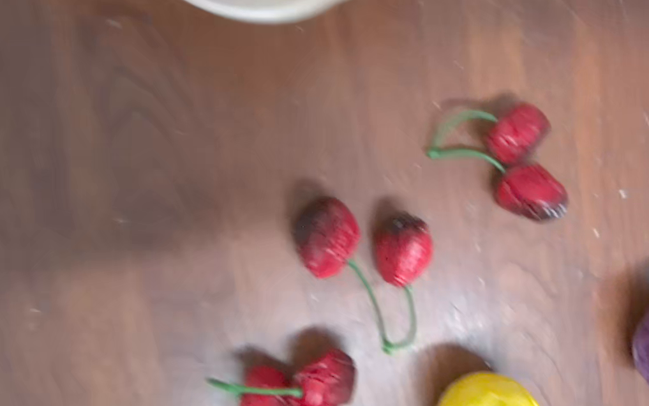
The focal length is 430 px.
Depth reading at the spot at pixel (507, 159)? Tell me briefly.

I'd say 20.9 cm.

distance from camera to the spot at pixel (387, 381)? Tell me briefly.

Somewhere near 21.8 cm.

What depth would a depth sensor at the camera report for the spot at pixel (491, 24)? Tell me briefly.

The depth is 21.8 cm.

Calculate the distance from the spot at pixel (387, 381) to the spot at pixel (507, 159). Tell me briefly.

They're about 12.3 cm apart.

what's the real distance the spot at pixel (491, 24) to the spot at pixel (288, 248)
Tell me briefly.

approx 15.0 cm

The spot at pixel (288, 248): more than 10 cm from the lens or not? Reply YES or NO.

YES

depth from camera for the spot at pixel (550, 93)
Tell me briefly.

Maybe 22.5 cm.

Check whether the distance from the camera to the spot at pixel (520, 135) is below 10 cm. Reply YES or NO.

NO

